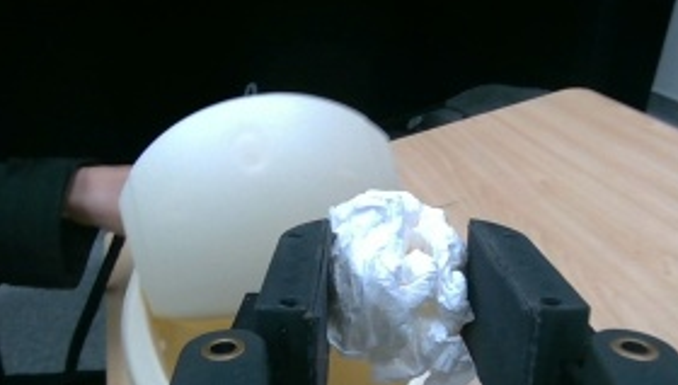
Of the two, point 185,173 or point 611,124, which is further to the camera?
point 611,124

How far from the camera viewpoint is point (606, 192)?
480mm

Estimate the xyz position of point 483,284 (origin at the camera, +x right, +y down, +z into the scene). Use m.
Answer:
(0.025, 0.016, 0.090)

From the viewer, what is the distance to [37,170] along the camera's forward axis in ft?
1.130

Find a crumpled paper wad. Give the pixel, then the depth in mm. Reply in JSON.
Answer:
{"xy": [400, 284], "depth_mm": 91}

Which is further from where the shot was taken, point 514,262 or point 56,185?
point 56,185

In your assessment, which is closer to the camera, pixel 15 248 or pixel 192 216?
pixel 192 216

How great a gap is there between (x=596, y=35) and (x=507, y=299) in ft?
5.253

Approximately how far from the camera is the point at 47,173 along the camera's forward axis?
344 mm

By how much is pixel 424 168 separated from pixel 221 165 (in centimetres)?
42.6

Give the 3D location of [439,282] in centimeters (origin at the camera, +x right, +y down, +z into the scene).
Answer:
(1.8, 1.6, 9.3)

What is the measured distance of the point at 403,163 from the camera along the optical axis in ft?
1.889

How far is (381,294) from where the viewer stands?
9.1 centimetres

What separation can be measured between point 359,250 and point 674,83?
184.7cm

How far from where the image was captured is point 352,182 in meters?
0.165

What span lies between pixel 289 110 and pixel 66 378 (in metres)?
0.364

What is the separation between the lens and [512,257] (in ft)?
0.282

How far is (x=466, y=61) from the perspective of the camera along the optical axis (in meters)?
1.520
